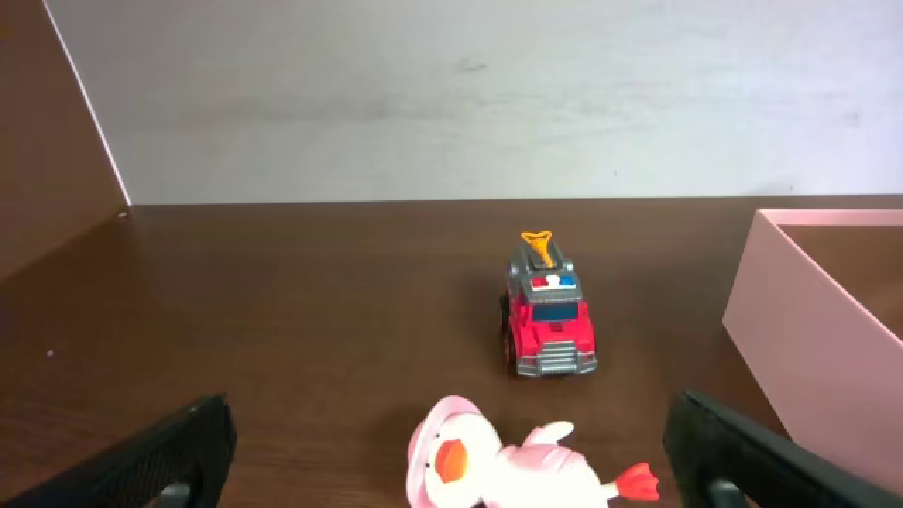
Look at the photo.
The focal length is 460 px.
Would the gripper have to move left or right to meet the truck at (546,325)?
right
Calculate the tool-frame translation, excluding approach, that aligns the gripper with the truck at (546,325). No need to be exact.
right: 3 inches and down: 5 inches
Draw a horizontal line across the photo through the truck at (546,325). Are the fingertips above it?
no
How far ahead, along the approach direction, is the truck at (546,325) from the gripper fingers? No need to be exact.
around 8 inches
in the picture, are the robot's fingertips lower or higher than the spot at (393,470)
higher
